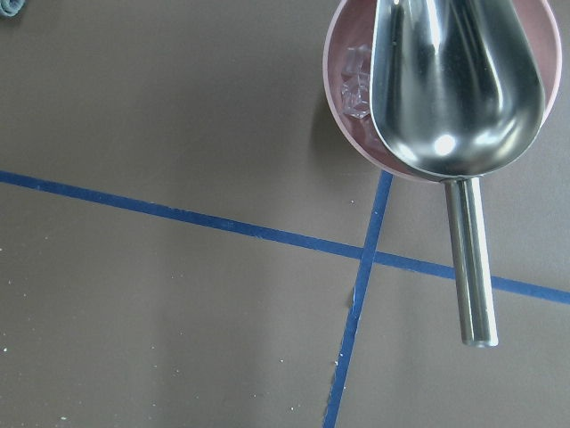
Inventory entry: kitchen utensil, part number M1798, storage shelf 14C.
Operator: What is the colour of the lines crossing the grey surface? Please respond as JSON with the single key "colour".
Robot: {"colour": "blue"}
Operator: What's the depth to the spot at pixel (52, 46) in metres? Answer in a sentence.
Robot: Looking through the camera, the spot at pixel (52, 46) is about 0.35 metres away.
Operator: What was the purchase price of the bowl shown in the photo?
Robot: The photo cannot show this.
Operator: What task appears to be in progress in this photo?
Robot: Apparently scooping clear pieces from a bowl.
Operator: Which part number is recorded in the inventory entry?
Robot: M1798
Operator: Give me the depth of the spot at pixel (285, 160). Use metres. Answer in a sentence.
Robot: Seen from the camera, the spot at pixel (285, 160) lies at a depth of 0.34 metres.
